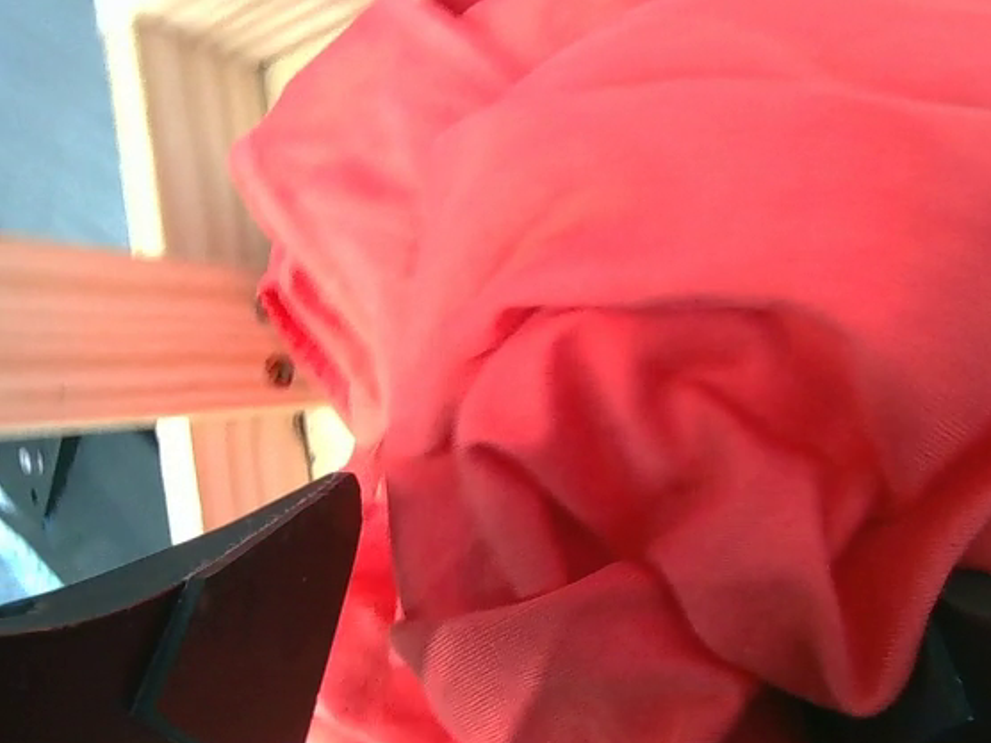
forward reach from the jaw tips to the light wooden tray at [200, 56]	15.6 cm
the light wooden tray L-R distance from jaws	12.1 cm to the left
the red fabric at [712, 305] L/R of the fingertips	right
